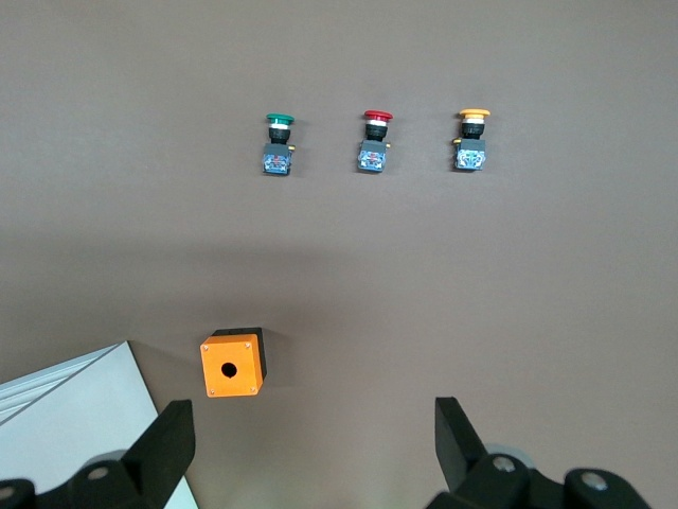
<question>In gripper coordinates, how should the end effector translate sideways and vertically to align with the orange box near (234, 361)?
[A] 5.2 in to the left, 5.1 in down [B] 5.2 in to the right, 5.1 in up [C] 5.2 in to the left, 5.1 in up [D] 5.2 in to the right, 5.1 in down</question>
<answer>A</answer>
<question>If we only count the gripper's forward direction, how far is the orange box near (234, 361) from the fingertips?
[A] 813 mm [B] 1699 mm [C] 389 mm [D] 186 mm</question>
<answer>C</answer>
